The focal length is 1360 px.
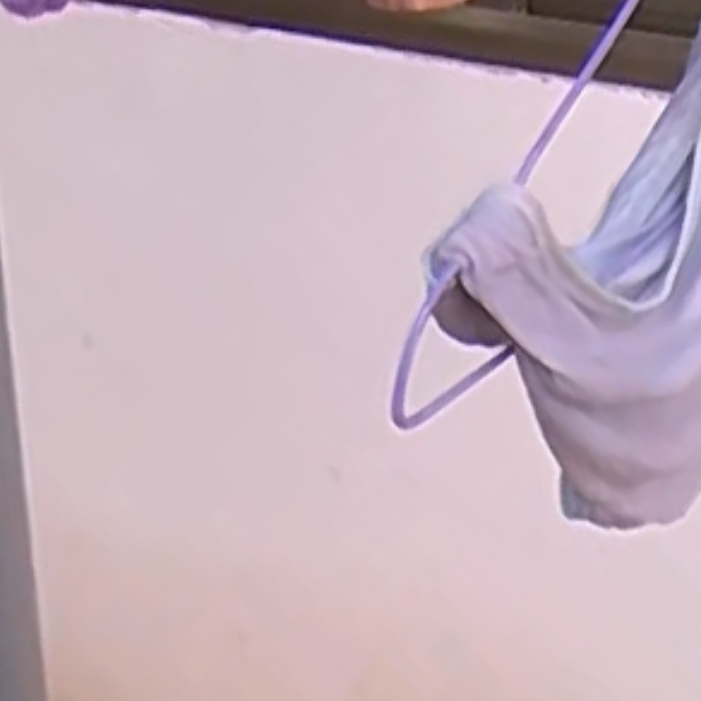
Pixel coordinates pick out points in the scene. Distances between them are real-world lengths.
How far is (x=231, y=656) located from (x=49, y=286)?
597 millimetres

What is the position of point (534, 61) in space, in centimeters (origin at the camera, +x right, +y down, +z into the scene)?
(16.2, -25.6, 118.0)

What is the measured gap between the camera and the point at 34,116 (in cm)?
131.3

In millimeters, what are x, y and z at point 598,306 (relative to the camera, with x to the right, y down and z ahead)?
(87, -15, 472)

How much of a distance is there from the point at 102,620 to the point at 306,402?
0.402 m

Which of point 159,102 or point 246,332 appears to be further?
point 246,332

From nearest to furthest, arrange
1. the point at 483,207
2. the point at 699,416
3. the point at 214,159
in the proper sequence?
1. the point at 483,207
2. the point at 699,416
3. the point at 214,159

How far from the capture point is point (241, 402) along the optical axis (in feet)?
5.472

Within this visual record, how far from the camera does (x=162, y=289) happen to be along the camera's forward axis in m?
1.565

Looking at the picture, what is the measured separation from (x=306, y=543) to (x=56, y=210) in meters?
0.546

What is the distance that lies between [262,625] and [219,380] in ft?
1.128

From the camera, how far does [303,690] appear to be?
183.1 cm

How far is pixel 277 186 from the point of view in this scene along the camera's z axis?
1.471 meters

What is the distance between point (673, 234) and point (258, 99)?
2.980 ft

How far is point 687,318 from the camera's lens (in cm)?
51.4

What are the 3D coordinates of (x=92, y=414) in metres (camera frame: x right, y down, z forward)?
(-0.297, 0.072, 1.621)

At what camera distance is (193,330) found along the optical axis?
161.5cm

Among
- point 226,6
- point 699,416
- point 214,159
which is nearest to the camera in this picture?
point 699,416

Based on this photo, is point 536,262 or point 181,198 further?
point 181,198

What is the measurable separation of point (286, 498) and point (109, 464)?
0.710 ft

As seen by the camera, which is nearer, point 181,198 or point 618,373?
point 618,373

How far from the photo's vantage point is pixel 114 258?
150.7cm

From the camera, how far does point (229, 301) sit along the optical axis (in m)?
1.602
